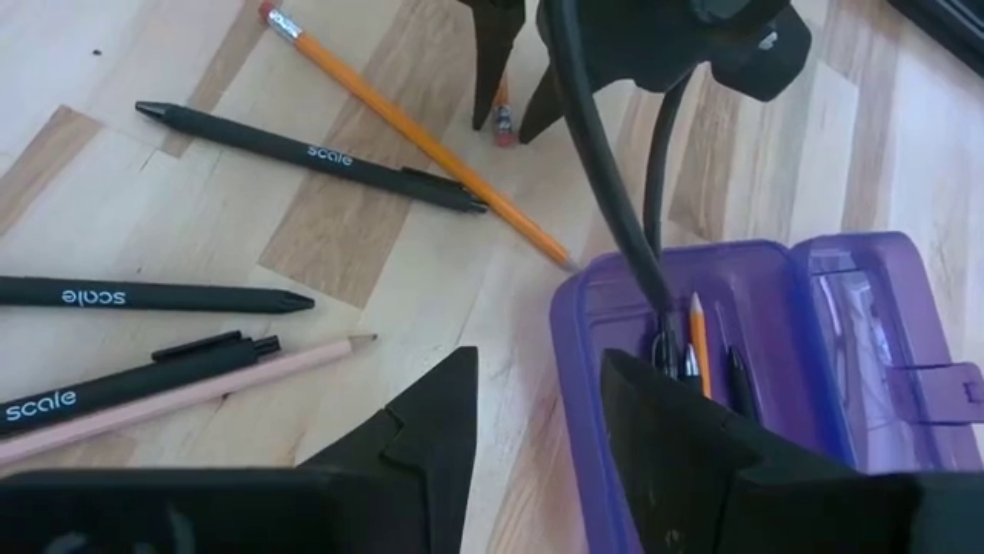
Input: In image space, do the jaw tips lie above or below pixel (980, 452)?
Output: above
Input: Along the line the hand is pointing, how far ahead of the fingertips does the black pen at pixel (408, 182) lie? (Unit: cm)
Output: 12.7cm
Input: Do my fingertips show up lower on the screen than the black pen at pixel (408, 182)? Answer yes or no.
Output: yes
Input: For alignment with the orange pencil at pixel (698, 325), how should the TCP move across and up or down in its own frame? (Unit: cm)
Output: right: 9.7cm, down: 5.9cm
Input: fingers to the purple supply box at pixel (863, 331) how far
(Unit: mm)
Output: 319mm
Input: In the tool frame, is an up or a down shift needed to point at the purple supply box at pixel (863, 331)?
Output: down
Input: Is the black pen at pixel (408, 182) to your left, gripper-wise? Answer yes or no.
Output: yes
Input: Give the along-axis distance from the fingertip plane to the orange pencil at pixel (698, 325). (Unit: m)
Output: 0.142m
